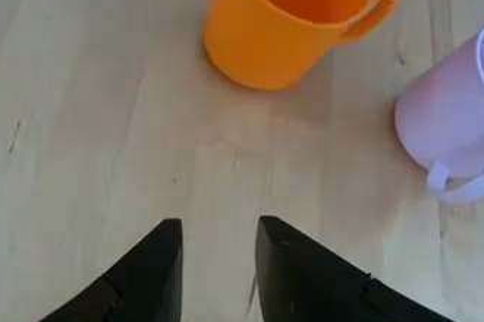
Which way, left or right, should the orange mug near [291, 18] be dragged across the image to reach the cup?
right
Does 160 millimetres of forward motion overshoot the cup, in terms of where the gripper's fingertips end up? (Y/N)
N
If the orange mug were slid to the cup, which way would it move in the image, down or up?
down
